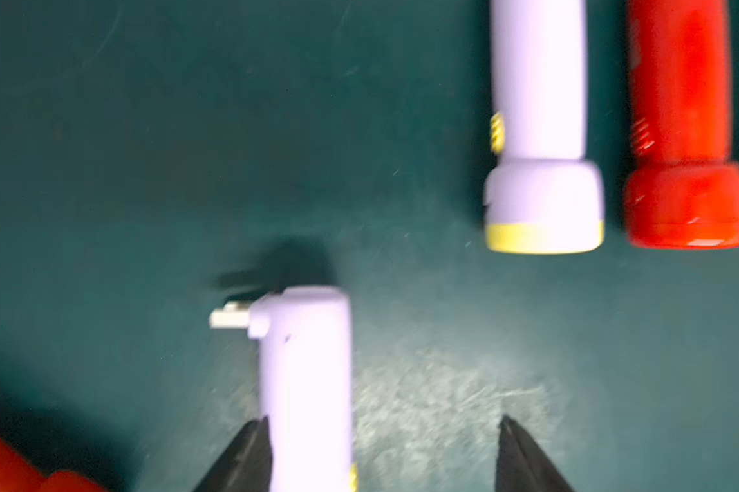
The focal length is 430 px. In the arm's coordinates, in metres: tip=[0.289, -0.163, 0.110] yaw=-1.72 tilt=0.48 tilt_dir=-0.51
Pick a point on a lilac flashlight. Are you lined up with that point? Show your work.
Lilac flashlight: at (307, 417)
Going straight down, the gripper lands at: (351, 339)
Offset right in the image: about -0.017 m
Offset up in the image: about -0.024 m
Image right, in the arm's axes = (cos(yaw), sin(yaw)) = (cos(-1.72), sin(-1.72)) = (-0.149, -0.989)
Image up, in the arm's axes = (-sin(yaw), cos(yaw)) = (0.989, -0.149)
Move = offset right * image right + offset up * image up = -0.017 * (-0.149, -0.989) + (-0.024) * (0.989, -0.149) = (-0.021, 0.020) m
Target = tip + move = (0.289, -0.163) + (-0.021, 0.020) = (0.268, -0.143) m
Distance to move = sqrt((-0.021)^2 + 0.020^2) = 0.029 m
Lined up (within 0.02 m)? 0.029 >= 0.02, so no
